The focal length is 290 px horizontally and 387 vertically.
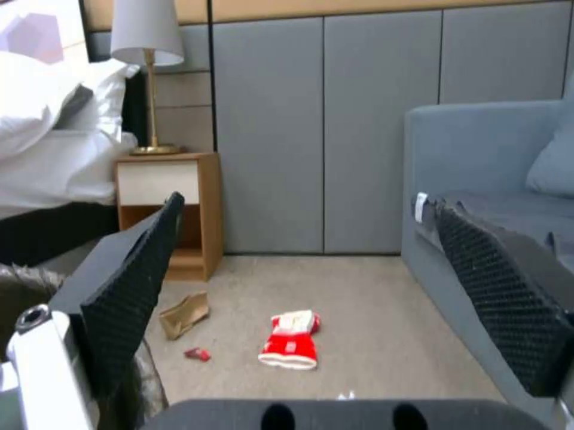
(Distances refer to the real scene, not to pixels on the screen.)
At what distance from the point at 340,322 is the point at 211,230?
26.62 inches

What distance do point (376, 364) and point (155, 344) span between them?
0.655 meters

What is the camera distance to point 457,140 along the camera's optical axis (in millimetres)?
1190

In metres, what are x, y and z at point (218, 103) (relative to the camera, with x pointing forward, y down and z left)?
(1.441, -0.420, 0.343)

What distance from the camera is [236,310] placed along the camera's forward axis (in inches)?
41.35

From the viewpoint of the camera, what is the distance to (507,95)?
1.354 m

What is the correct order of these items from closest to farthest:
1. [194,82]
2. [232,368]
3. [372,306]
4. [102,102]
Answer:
[232,368] → [372,306] → [102,102] → [194,82]

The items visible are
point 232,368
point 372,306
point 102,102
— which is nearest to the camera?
point 232,368

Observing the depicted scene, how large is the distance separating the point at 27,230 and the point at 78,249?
20.3 cm

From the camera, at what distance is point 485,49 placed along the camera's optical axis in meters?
1.337

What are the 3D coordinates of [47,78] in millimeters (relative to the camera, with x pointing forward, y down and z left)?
(1032, -371, 863)

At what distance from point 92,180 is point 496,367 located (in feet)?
4.532

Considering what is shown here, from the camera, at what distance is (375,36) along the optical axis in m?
1.361

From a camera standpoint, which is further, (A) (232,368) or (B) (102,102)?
(B) (102,102)

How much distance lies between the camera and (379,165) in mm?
1436

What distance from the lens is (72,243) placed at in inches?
41.92

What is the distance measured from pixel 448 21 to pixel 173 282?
154.3 cm

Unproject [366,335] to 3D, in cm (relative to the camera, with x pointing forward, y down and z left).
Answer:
(89.5, 27.9, -24.3)

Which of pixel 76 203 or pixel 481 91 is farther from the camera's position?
pixel 481 91

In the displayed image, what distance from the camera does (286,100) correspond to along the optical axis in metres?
1.420

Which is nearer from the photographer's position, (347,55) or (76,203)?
(76,203)

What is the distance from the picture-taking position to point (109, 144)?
1205 mm

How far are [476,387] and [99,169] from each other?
54.07 inches
